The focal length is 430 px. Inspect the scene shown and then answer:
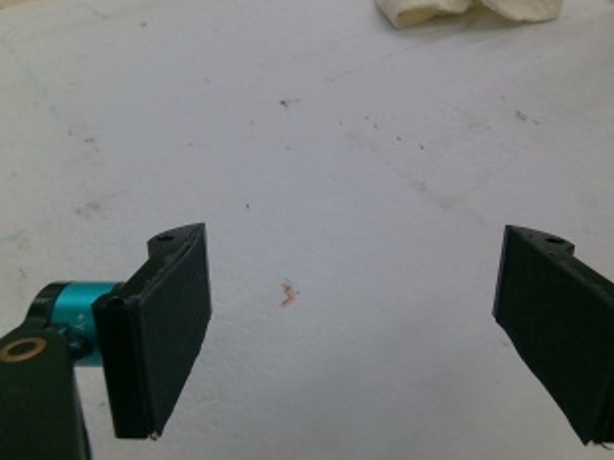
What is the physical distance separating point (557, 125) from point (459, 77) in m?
0.071

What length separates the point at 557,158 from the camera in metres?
0.237

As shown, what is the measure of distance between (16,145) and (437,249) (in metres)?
0.232

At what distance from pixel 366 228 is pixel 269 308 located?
0.202 ft

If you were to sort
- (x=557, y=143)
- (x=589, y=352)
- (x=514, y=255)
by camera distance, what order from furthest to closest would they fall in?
(x=557, y=143) > (x=514, y=255) > (x=589, y=352)

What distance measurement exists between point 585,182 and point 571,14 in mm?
219

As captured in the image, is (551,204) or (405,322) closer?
(405,322)

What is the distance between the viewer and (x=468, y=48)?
0.317 meters

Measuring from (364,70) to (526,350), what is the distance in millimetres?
245

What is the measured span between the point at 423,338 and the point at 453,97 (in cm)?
17.4

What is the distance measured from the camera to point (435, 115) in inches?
10.31

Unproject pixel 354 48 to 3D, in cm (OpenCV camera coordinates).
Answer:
(3.5, -13.3, 31.3)

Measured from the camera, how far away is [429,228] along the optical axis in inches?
8.01

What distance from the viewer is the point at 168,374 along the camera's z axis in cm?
8.0

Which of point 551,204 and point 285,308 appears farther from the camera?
point 551,204

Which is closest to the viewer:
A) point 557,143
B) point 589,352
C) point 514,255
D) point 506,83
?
point 589,352

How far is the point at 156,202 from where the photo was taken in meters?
0.212

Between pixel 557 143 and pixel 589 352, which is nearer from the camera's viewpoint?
pixel 589 352

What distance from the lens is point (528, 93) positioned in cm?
27.8

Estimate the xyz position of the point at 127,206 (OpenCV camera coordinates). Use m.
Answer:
(-0.088, -0.012, 0.210)

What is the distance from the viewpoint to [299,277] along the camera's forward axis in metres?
0.185

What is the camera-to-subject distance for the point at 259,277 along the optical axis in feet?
0.605

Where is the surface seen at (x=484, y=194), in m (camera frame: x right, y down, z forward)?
(0.091, -0.018, 0.218)
